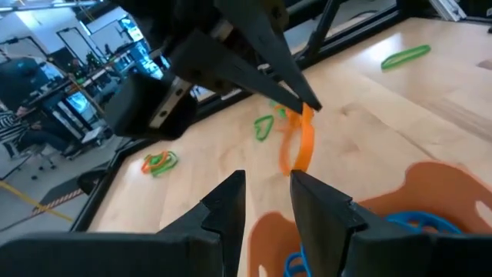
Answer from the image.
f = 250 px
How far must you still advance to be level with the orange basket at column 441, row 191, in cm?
5.6 cm or so.
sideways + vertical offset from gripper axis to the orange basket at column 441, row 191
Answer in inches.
Go 5.0 in to the right and 1.5 in down.
